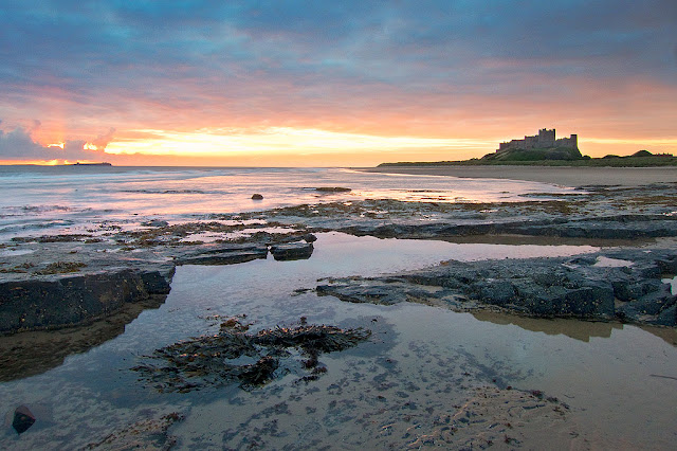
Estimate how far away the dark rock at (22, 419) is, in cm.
312.1
